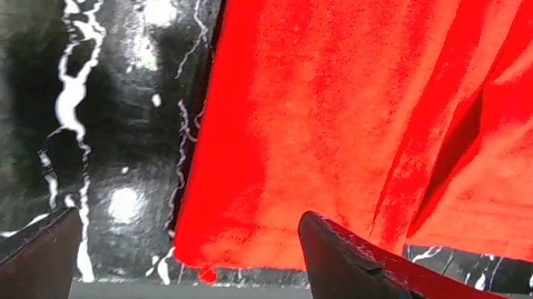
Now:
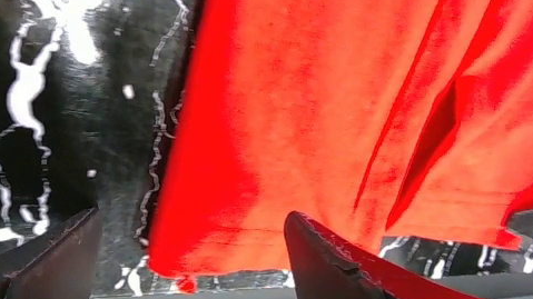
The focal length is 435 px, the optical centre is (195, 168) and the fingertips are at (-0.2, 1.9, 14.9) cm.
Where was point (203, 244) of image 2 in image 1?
[222, 238]
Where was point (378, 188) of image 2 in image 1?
[400, 195]
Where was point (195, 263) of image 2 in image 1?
[214, 256]
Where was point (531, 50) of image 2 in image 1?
out of view
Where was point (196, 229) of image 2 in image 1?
[214, 224]
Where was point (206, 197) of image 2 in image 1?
[225, 195]
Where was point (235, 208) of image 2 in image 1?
[253, 207]
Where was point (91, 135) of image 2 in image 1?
[124, 137]
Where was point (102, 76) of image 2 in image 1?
[134, 86]
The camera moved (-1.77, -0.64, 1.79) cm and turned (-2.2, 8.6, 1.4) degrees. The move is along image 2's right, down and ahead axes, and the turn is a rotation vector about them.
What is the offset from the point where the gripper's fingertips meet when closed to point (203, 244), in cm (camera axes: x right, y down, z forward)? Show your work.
In image 1: (222, 238)
Lens distortion: small
Corrected for the turn = (222, 238) rotated by (2.2, -8.6, -1.4) degrees = (158, 221)
Parallax in x = 158 - 203 = -45 px
Pixels from centre = 158 - 195 = -37 px
Depth = (focal length · move right - pixels from centre · move ahead) / parallax = (435 · (-1.77) - (-37) · 1.79) / (-45) = (-769.95 - (-66.23)) / (-45) = -703.72 / (-45) = 15.6 cm
Right of the camera = (x - centre x) · depth / focal length = (203 - 195) · 15.6 / 435 = 0.3 cm
Down from the camera = (y - centre y) · depth / focal length = (244 - 168) · 15.6 / 435 = 2.7 cm
Offset = (right, down, depth) - fingertips = (0.3, 2.7, 15.6) - (-0.2, 1.9, 14.9) = (0.5, 0.8, 0.7) cm
Would closing now pinch that exact spot? maybe
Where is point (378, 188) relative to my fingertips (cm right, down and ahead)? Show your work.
In image 1: (400, 195)
Lens distortion: small
Corrected for the turn = (400, 195) rotated by (2.2, -8.6, -1.4) degrees = (325, 173)
Parallax in x = 325 - 378 = -53 px
Pixels from centre = 325 - 195 = 130 px
Depth = (focal length · move right - pixels from centre · move ahead) / parallax = (435 · (-1.77) - 130 · 1.79) / (-53) = (-769.95 - 232.7) / (-53) = -1002.65 / (-53) = 18.9 cm
Right of the camera = (x - centre x) · depth / focal length = (378 - 195) · 18.9 / 435 = 8.0 cm
Down from the camera = (y - centre y) · depth / focal length = (188 - 168) · 18.9 / 435 = 0.9 cm
Offset = (right, down, depth) - fingertips = (8.0, 0.9, 18.9) - (-0.2, 1.9, 14.9) = (8.2, -1.0, 4.0) cm
Would closing now pinch that exact spot? no
